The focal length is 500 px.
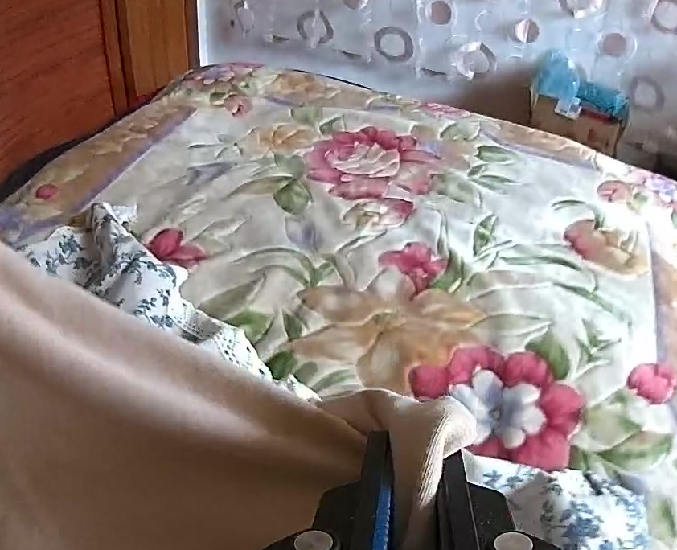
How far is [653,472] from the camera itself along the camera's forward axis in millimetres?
471

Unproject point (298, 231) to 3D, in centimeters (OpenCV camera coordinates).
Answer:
(-6.4, -6.9, 79.9)

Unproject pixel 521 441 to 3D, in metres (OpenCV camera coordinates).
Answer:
(0.206, 0.189, 0.522)

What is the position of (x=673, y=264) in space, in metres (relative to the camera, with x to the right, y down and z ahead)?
(0.607, -0.032, 0.769)

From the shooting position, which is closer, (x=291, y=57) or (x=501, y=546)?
(x=501, y=546)

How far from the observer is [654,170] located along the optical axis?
4.366 feet

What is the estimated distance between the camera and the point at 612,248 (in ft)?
2.600

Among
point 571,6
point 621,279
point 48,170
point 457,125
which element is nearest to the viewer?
point 621,279

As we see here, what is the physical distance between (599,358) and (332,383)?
14.32 inches

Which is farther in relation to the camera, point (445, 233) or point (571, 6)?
point (571, 6)

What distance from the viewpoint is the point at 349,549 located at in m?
0.078

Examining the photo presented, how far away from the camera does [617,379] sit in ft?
1.907

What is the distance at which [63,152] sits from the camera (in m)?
0.935

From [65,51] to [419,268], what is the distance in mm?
830

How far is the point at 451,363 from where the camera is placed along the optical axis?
23.98 inches

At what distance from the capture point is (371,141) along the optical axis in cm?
101.9

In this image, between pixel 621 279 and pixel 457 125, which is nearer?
pixel 621 279

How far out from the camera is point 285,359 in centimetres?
61.0

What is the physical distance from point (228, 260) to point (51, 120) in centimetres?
54.1

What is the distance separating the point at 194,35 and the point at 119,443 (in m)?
2.074

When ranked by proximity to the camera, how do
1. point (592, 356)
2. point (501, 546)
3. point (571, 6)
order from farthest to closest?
point (571, 6)
point (592, 356)
point (501, 546)

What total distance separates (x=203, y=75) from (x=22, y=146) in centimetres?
52.2

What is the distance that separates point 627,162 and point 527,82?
0.438 metres
